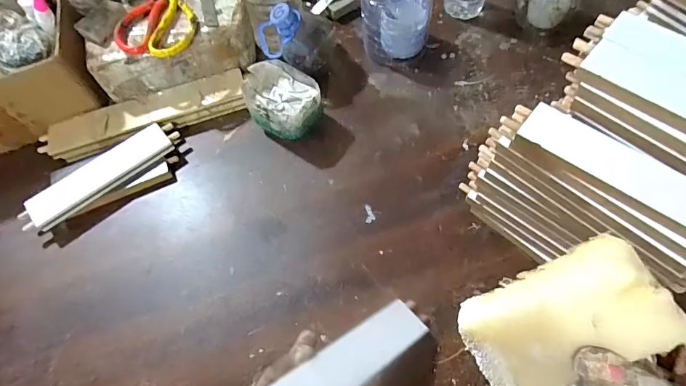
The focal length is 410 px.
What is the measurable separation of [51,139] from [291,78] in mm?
345

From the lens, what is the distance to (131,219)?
1.840 feet

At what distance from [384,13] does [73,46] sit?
16.85 inches

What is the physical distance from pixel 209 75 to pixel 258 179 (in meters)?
0.187

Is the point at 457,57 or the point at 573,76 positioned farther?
the point at 457,57

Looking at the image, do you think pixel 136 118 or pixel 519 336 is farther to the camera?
pixel 136 118

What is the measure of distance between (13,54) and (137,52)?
0.144 m

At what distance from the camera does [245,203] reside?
55.3 cm

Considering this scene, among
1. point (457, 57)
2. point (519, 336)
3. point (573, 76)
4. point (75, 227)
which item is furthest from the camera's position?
point (457, 57)

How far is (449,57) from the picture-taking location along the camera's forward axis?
644 millimetres

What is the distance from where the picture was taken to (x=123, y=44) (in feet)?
1.856

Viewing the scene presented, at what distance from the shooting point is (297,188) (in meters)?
0.554

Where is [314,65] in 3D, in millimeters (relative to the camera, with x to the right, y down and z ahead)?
(-42, -187, 608)

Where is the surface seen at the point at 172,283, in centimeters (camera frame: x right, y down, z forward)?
(-20.8, 11.1, 51.3)

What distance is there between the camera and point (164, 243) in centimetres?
54.2

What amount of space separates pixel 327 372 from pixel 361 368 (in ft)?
0.106

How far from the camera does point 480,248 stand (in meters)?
0.494

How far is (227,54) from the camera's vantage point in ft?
1.972

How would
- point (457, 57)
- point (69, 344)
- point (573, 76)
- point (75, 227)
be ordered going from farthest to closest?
point (457, 57), point (75, 227), point (69, 344), point (573, 76)

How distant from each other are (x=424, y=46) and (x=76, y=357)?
0.629m

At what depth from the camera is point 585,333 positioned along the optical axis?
0.200 m

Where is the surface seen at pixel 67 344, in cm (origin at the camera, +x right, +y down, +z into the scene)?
(-32.1, 17.6, 49.4)
